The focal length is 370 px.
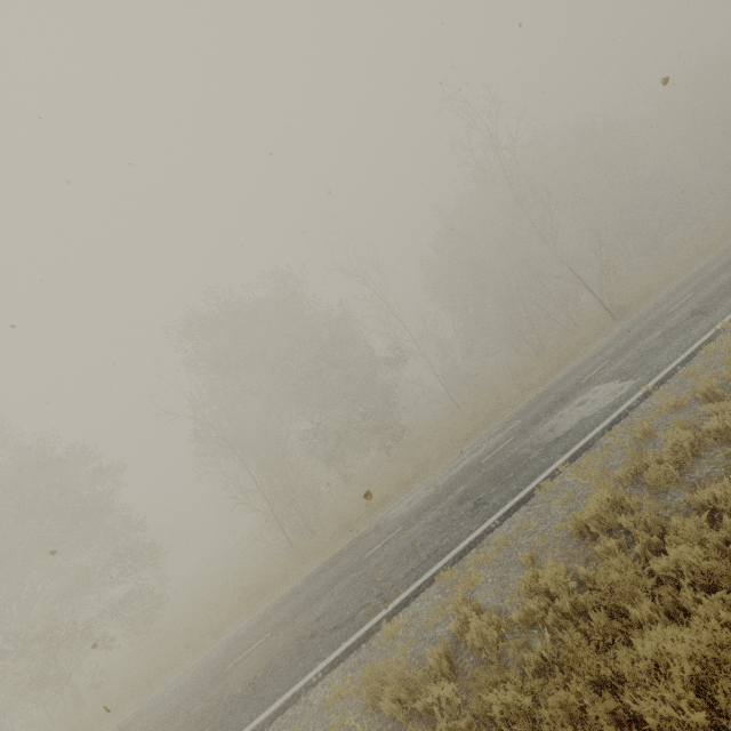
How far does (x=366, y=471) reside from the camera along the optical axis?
1134 inches

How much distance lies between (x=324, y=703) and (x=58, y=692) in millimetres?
18076

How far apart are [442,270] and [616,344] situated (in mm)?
24630

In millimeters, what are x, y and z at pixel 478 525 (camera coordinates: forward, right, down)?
(8875, 2732, 3897)

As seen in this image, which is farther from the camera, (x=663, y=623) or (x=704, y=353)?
(x=704, y=353)

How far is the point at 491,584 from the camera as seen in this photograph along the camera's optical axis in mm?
6836

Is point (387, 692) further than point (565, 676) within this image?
Yes

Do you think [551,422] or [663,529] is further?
[551,422]

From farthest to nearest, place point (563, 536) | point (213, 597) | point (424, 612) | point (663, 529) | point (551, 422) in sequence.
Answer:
1. point (213, 597)
2. point (551, 422)
3. point (424, 612)
4. point (563, 536)
5. point (663, 529)

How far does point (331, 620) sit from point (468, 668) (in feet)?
15.9

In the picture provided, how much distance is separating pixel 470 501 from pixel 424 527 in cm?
157

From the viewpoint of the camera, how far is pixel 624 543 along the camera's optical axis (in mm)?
5508

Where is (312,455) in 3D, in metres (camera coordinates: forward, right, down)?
(25.38, -3.69, 6.22)

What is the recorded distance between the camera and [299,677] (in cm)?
784

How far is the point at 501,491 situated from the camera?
9672 millimetres

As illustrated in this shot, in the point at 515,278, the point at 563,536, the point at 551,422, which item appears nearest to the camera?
the point at 563,536

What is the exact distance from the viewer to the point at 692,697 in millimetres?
3154

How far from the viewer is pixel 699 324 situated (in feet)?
37.4

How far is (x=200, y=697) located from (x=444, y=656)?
8.54m

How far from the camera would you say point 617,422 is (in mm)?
9352
